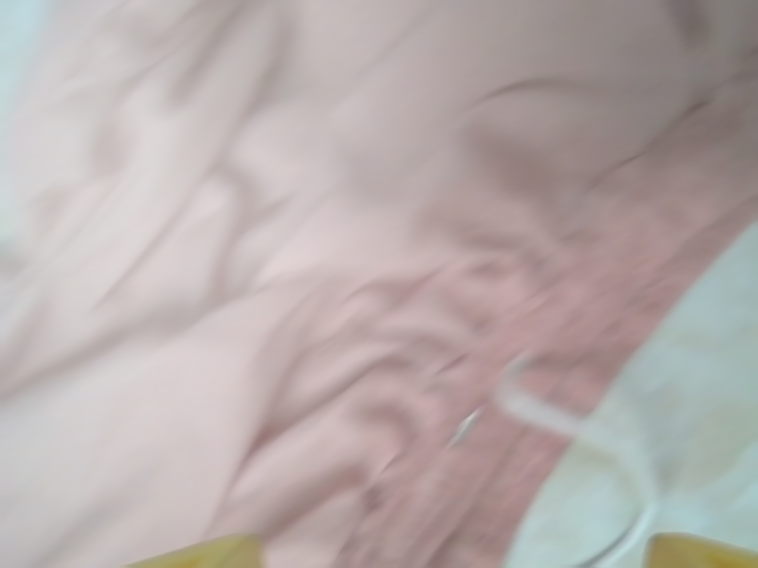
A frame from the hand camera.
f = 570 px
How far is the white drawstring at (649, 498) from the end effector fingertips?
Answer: 6.2in
